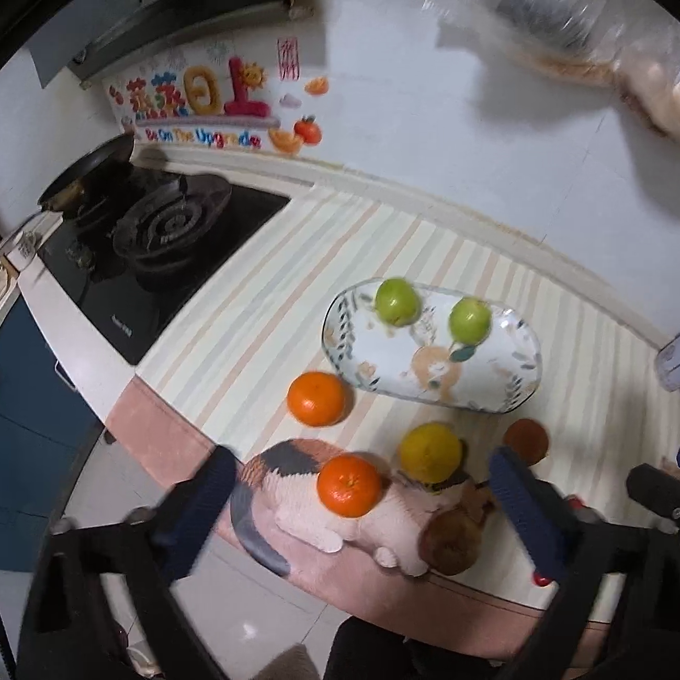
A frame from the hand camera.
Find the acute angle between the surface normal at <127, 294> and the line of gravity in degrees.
About 0 degrees
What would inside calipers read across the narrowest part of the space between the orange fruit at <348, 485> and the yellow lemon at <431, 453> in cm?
About 2.3 cm
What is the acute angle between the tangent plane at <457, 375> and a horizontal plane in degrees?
About 3 degrees
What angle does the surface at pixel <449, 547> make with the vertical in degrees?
About 83 degrees
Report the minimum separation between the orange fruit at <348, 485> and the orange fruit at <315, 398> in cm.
About 3.7 cm
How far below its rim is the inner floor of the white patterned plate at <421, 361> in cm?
About 1.9 cm
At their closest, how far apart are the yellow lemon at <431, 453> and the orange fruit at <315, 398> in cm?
About 6.7 cm
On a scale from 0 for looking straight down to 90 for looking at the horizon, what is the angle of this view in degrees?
About 29 degrees
